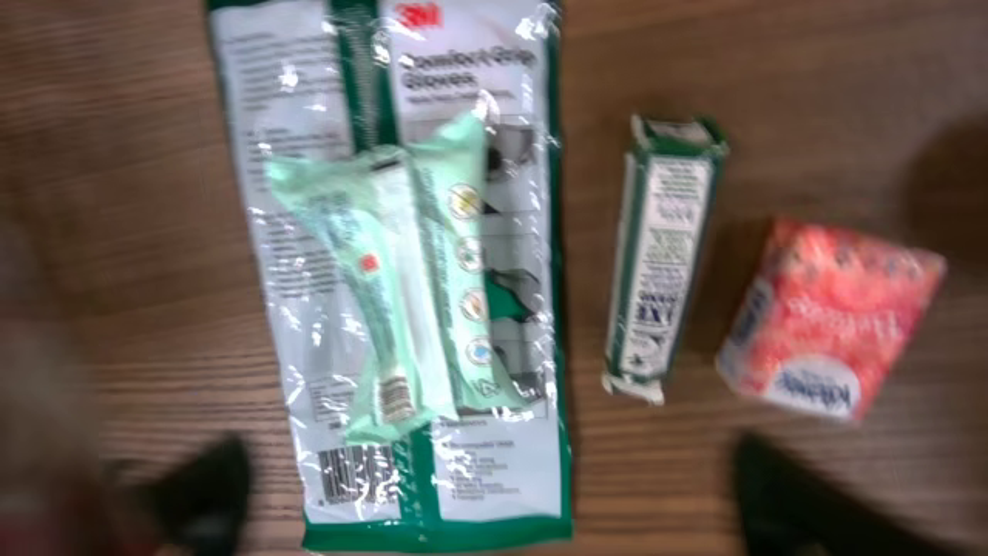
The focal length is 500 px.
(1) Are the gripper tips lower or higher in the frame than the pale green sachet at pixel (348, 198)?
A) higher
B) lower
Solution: B
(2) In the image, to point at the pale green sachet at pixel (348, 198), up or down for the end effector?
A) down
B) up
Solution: B
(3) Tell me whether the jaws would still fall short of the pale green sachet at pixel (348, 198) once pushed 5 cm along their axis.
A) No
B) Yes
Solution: B
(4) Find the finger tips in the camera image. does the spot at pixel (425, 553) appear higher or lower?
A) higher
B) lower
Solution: B
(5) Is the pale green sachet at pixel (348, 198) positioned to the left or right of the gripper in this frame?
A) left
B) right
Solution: A
